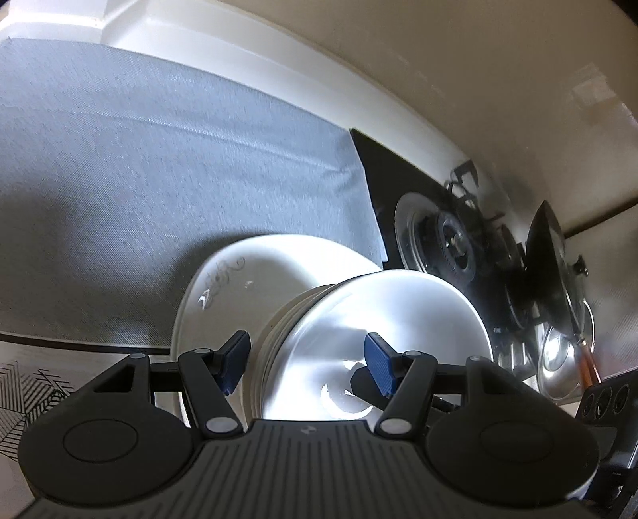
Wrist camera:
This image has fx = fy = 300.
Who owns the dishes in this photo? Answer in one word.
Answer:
Unknown
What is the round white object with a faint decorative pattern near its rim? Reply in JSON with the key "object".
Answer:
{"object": "plate"}
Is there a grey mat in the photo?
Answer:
Yes, a grey mat is in view.
As seen in the photo, which lies farther from the camera: the grey mat at pixel (160, 160) or the point at (300, 13)?
Answer:
The point at (300, 13).
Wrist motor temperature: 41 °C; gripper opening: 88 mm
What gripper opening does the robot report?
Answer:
The reported gripper opening is 88 mm.
